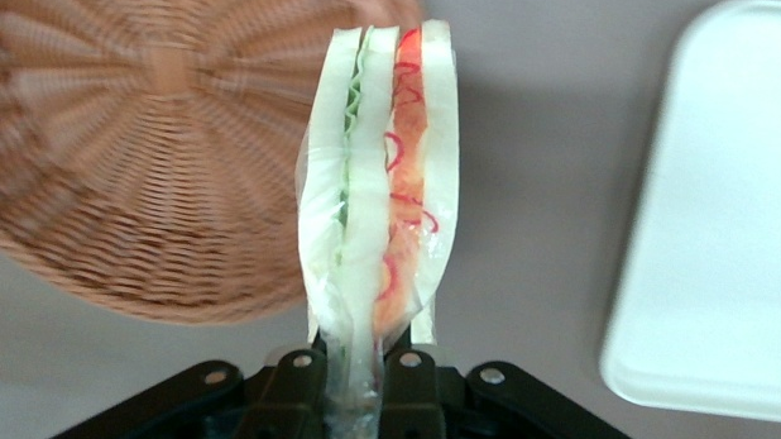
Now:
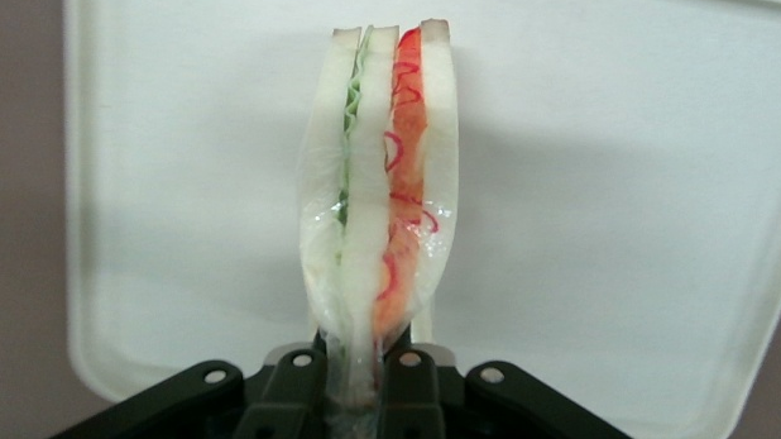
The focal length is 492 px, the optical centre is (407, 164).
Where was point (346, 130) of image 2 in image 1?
moved
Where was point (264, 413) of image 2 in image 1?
on the gripper
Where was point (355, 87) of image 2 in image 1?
moved
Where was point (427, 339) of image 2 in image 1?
moved
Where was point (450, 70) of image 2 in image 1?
moved
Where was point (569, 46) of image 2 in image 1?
out of view
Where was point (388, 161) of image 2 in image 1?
moved
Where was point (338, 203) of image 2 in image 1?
moved
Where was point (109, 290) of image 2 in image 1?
[624, 314]
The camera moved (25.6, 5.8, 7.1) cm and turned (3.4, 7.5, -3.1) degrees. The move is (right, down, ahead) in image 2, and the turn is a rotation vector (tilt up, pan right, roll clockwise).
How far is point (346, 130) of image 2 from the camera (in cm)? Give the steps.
In image 1: it moved, so can't triangulate
Depth by eye ≈ 14.4 cm
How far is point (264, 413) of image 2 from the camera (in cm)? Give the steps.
In image 1: it moves with the camera, so can't triangulate
Depth by eye ≈ 9.2 cm
